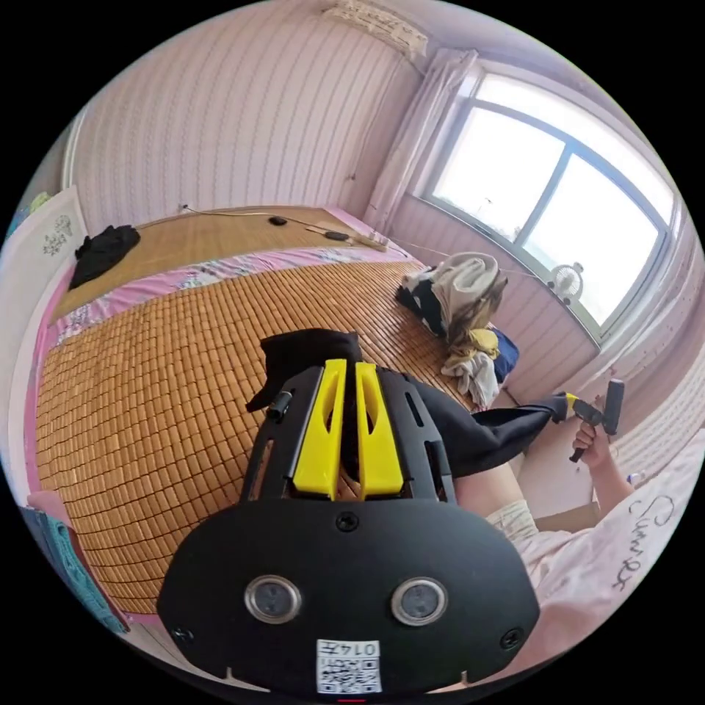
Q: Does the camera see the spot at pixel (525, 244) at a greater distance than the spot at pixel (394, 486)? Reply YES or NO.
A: YES
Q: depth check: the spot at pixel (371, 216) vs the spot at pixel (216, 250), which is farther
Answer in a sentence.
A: It would be the spot at pixel (371, 216).
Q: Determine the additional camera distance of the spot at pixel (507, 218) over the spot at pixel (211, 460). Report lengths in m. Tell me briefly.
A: By about 0.965 meters.
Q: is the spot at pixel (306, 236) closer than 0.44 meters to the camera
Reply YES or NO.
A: NO
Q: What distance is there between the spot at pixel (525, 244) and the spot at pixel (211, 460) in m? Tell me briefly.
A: 2.318 meters
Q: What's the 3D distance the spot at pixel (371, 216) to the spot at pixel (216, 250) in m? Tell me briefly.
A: Approximately 1.721 meters.
